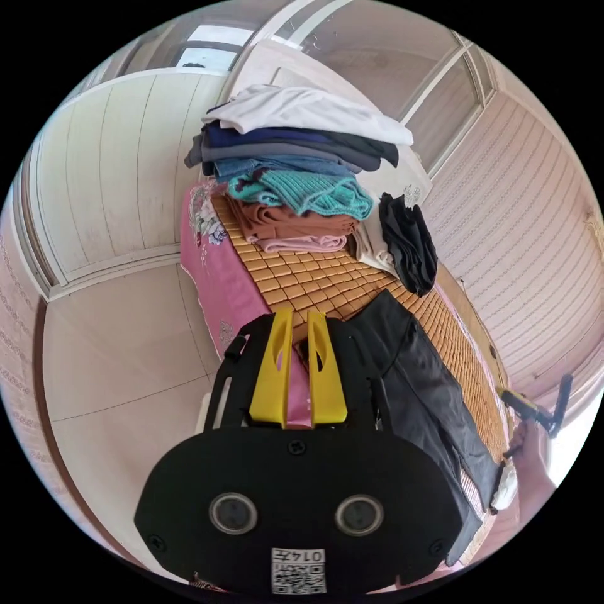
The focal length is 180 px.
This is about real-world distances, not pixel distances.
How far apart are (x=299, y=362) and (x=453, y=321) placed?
89.1 cm

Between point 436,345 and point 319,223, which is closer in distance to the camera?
point 319,223

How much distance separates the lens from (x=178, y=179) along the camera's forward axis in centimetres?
51.2

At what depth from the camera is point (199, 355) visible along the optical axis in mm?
668

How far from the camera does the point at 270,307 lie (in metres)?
0.285

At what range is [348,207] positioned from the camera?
1.096 ft

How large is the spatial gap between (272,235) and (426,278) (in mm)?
470

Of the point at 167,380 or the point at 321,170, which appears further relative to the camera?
the point at 167,380

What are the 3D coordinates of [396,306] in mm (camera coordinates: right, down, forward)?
(247, -3, 446)

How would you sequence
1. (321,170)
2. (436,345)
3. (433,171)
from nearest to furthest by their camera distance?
(321,170)
(436,345)
(433,171)

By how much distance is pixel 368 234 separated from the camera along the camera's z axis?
1.598 feet

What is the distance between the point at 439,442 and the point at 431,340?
0.320 m

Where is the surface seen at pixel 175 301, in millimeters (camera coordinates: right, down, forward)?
(-639, -34, 731)

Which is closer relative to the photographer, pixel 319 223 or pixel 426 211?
pixel 319 223

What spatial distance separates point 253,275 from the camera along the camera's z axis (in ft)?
0.997

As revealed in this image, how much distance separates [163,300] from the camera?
2.305 feet

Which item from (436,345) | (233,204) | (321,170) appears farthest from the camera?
(436,345)

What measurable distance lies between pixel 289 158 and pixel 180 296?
811mm

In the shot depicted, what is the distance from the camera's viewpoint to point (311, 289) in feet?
1.153

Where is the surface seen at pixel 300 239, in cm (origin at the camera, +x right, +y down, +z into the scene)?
(-1.2, -16.4, 40.7)

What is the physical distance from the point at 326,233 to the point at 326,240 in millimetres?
38

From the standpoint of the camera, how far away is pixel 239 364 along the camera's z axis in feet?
0.256

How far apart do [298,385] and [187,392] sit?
0.605m
